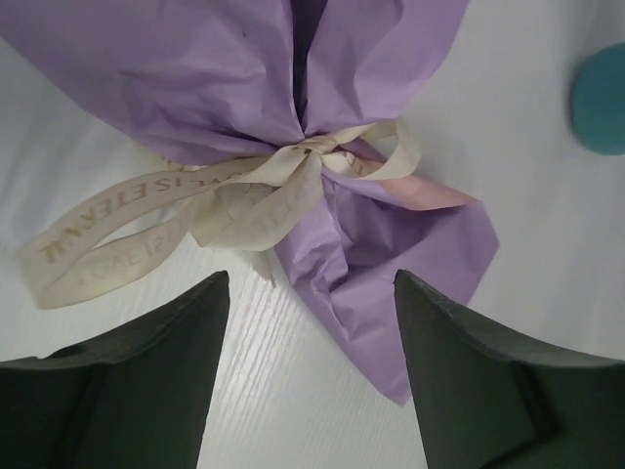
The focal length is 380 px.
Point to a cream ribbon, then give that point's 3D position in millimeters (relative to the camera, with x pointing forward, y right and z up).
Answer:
[186,215], at (221, -76, 19)

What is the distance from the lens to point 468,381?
0.084 m

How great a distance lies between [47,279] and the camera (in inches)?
7.46

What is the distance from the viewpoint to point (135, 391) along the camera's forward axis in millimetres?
75

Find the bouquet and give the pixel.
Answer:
(371, 244)

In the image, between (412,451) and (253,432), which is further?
(412,451)

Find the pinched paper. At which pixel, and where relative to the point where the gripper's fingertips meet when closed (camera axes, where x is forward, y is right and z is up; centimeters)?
[195,78], offset (1.0, -5.0, 8.8)

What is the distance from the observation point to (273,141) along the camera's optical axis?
0.184 m

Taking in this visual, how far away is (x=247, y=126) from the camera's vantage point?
0.178 m

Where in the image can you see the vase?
(602, 97)

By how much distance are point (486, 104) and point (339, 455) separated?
28.6 cm

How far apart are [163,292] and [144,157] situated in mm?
75

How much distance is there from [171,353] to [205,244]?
14.0cm

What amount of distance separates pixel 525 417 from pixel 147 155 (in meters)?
0.207

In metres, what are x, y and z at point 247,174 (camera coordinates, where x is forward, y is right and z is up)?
(0.177, -0.033, 0.033)

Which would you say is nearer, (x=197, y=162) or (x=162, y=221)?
(x=197, y=162)

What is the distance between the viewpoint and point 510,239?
1.061 ft

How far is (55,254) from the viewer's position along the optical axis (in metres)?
0.176

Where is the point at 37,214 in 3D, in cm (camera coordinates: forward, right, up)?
(18.9, -13.8, 1.7)

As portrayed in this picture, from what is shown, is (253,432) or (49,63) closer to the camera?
(49,63)

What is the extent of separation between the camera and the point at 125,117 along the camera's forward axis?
0.529 ft
